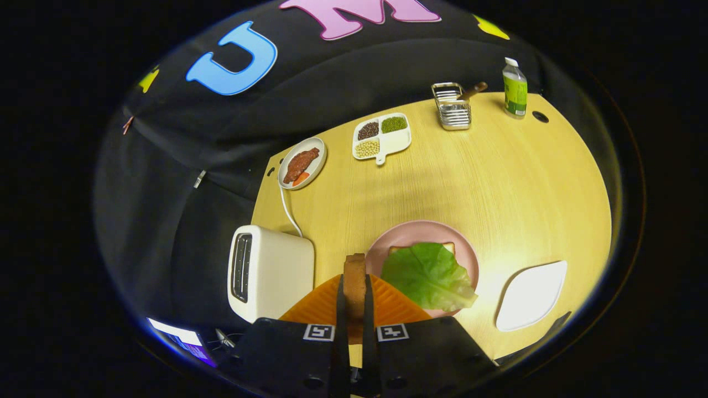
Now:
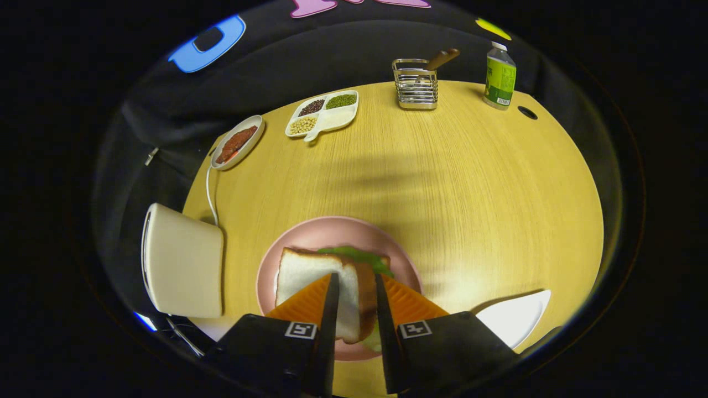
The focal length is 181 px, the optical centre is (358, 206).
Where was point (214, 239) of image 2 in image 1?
[306, 249]
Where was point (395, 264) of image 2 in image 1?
[461, 251]
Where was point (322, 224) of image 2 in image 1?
[408, 227]
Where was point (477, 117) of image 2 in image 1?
[502, 130]
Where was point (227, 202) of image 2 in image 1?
[307, 217]
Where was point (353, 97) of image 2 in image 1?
[402, 120]
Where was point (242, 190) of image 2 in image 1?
[323, 206]
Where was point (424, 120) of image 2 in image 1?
[463, 138]
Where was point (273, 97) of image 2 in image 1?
[322, 119]
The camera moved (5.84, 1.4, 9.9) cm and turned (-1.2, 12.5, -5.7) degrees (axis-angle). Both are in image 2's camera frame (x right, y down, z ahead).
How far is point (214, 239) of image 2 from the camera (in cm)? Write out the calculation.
In image 1: (306, 249)
Lens distortion: too large to triangulate
Depth by eye: about 23.5 cm
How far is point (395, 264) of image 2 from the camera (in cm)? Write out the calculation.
In image 1: (461, 251)
Lens distortion: too large to triangulate
Depth by eye: about 17.3 cm
